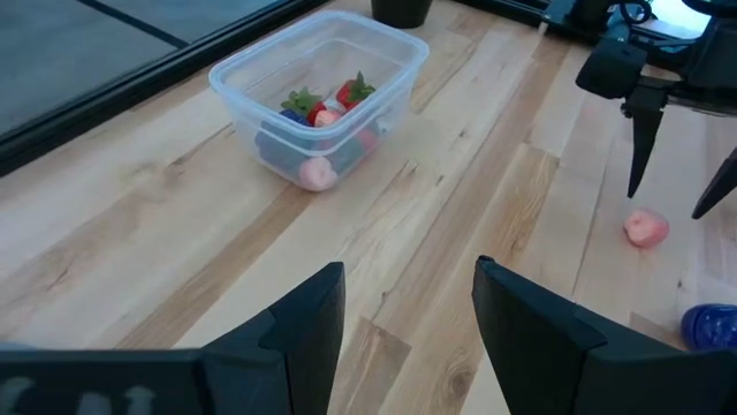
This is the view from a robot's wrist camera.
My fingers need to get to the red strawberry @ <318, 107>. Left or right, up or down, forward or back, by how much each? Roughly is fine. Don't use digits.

left six centimetres, then up three centimetres, then forward twenty-eight centimetres

